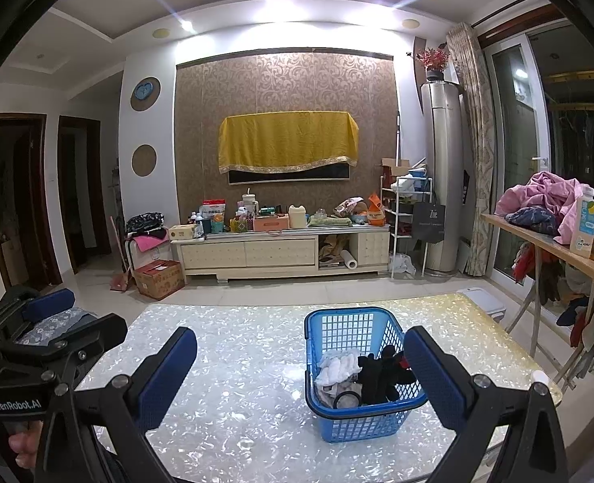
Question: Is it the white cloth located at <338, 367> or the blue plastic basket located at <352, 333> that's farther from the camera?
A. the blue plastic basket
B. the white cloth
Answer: A.

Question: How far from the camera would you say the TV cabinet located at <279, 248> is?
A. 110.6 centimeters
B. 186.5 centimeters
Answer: B.

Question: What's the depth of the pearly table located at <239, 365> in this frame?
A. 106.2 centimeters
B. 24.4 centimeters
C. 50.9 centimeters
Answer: C.

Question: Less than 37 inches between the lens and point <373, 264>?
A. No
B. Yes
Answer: A.

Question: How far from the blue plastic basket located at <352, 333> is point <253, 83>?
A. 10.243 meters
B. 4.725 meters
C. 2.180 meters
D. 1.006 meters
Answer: C.

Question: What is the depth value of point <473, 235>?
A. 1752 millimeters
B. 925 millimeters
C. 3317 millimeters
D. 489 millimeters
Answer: A.

